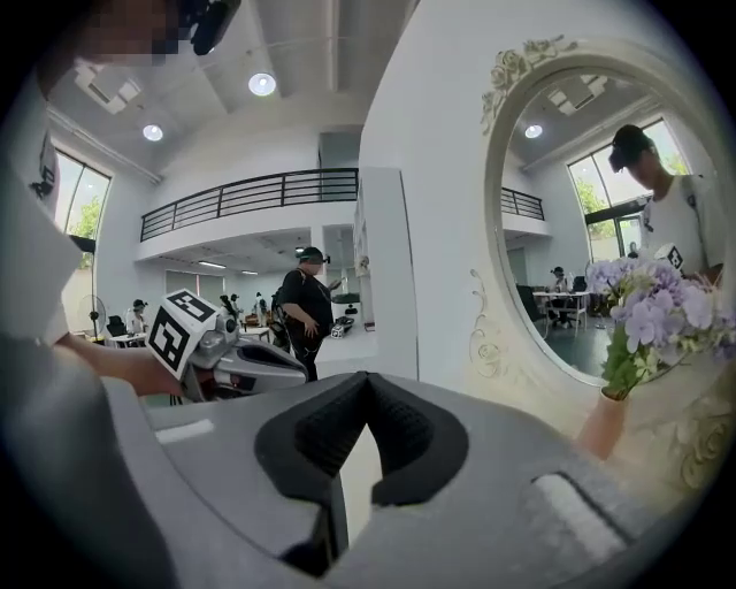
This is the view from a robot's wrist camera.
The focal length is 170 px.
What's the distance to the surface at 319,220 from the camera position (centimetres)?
301.6 centimetres
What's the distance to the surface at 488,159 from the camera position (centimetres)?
30.9 centimetres
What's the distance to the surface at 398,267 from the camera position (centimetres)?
97.6 centimetres
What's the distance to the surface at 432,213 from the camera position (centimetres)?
65.4 centimetres
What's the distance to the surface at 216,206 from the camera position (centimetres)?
282.7 centimetres
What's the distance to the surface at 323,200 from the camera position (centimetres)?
308.7 centimetres
